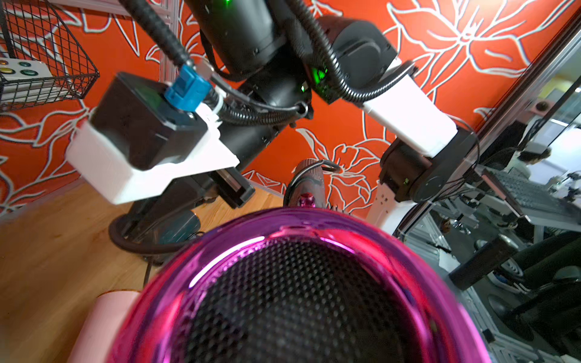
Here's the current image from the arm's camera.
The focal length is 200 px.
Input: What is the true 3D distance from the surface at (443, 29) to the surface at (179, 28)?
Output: Close to 77.0 centimetres.
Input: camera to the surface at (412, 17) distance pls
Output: Estimated at 53.6 centimetres.
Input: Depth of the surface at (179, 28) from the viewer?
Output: The surface at (179, 28) sits about 64.4 centimetres away.
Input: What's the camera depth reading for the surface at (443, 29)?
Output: That's 53.6 centimetres.
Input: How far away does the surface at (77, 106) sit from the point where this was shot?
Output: Estimated at 48.9 centimetres.
